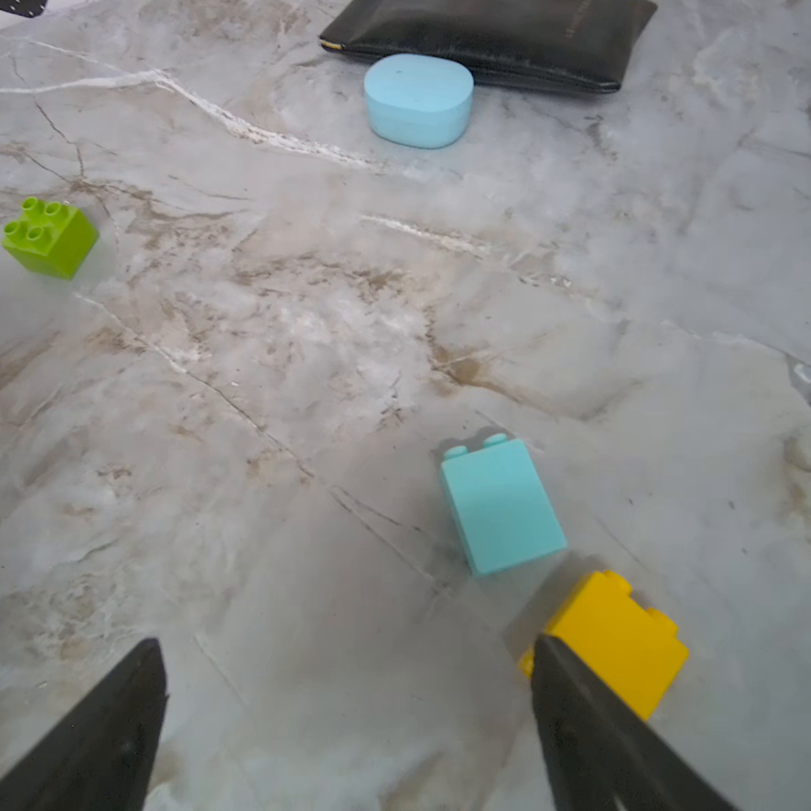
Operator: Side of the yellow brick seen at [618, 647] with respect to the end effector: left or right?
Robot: right
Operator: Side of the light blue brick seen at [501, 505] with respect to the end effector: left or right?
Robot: right
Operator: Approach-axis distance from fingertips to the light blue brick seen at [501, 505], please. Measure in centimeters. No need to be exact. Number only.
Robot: 7
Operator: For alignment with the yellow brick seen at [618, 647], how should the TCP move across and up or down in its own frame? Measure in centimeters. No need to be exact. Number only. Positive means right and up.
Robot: [8, -4]
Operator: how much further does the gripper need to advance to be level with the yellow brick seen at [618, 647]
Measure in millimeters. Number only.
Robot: 32
